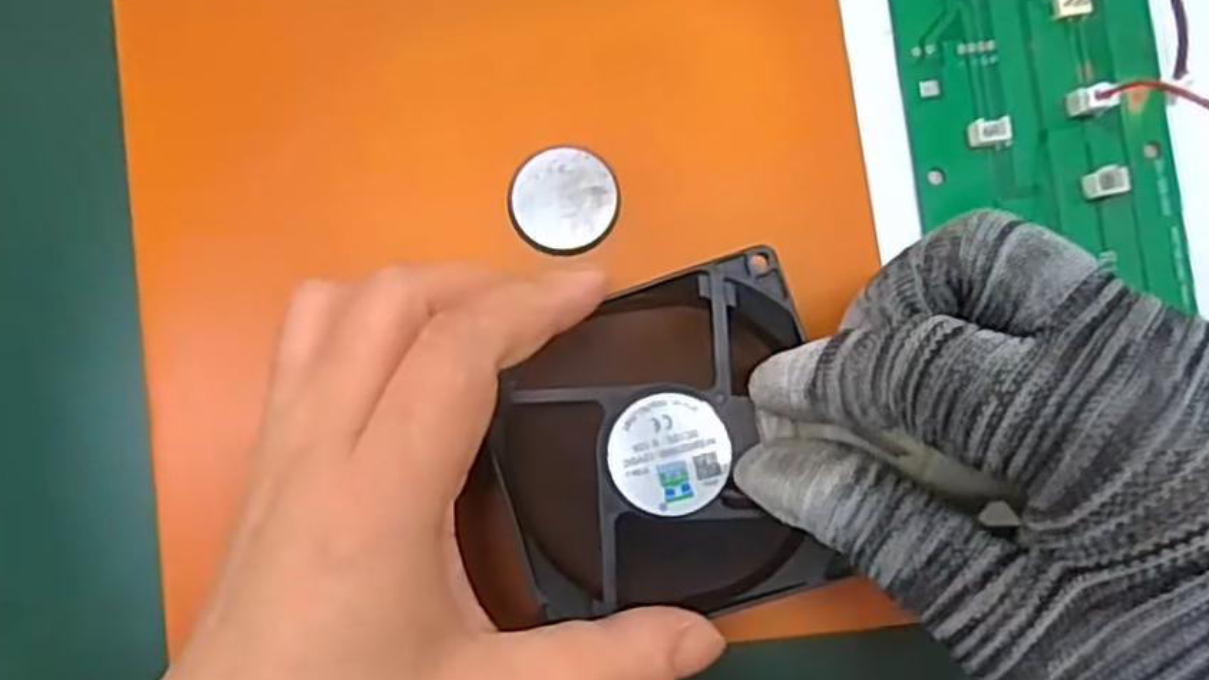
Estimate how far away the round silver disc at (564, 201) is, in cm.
24.7
